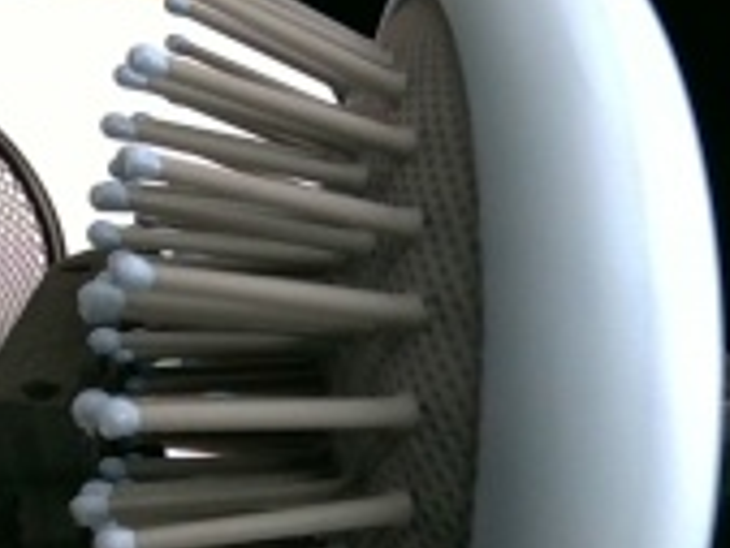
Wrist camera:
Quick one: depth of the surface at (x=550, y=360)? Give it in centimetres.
~6.4 cm
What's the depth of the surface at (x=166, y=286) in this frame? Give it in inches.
~3.0 in
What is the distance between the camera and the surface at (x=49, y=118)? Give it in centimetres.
~39.3 cm
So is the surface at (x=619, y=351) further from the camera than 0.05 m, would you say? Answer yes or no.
yes
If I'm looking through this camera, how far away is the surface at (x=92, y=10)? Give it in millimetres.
~448 mm
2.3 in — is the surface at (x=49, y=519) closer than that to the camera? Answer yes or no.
no
